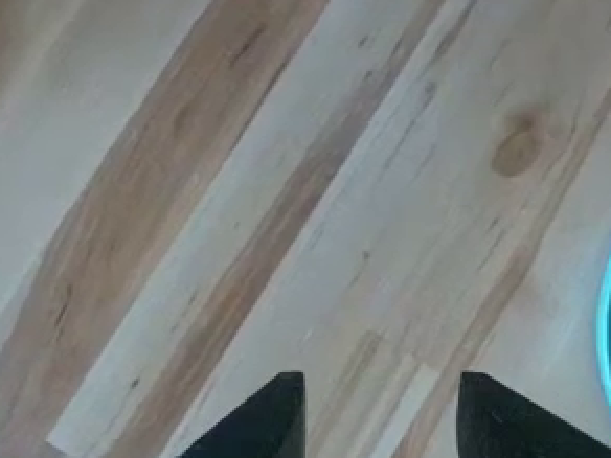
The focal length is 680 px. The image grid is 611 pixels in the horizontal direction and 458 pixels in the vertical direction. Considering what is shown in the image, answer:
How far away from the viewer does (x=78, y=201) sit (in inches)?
11.61

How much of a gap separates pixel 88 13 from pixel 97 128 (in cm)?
5.0

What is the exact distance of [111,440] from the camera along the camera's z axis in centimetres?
28.6

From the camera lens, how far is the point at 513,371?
30.7 centimetres

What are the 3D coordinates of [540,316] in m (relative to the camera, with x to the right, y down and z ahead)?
(0.110, 0.041, 0.310)

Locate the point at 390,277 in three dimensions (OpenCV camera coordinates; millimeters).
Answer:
(39, 22, 305)

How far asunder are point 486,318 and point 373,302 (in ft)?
0.176

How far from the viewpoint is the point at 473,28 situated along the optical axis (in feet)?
1.054

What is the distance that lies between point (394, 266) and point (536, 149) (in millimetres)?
88

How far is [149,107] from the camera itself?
11.90 inches

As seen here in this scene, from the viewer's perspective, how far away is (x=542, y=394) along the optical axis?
0.307 metres

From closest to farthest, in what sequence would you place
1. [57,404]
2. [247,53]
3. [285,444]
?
1. [285,444]
2. [57,404]
3. [247,53]

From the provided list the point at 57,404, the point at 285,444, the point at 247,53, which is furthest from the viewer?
the point at 247,53

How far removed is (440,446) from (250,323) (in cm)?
10.3

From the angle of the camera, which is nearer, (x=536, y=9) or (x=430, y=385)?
(x=430, y=385)

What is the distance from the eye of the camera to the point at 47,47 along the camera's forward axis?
0.986 ft

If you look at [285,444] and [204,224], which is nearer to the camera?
[285,444]

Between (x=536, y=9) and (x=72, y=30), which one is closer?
(x=72, y=30)

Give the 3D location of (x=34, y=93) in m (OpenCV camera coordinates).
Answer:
(-0.115, -0.057, 0.298)

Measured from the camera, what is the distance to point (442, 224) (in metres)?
0.310

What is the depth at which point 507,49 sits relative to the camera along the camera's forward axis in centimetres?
32.2

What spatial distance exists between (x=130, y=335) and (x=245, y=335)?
0.049 metres

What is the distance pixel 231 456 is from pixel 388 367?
236 mm
